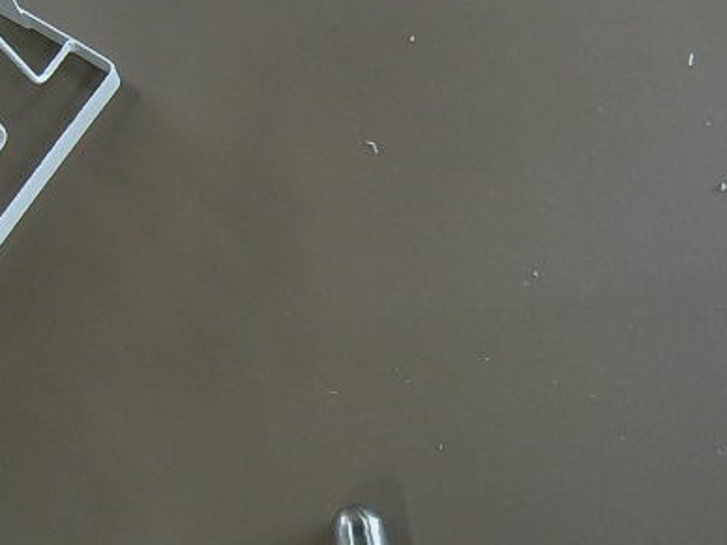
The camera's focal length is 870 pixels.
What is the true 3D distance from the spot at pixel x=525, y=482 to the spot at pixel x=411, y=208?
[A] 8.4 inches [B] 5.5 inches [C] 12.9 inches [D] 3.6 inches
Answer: [B] 5.5 inches
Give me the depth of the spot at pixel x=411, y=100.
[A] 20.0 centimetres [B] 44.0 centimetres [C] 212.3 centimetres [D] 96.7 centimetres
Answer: [B] 44.0 centimetres
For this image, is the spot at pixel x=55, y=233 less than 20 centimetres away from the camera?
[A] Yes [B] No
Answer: [B] No
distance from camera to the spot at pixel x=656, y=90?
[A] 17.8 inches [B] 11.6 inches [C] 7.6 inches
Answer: [A] 17.8 inches
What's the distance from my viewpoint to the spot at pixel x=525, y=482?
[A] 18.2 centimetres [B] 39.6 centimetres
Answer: [B] 39.6 centimetres
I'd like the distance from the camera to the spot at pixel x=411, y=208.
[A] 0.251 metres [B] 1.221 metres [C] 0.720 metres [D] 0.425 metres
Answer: [D] 0.425 metres
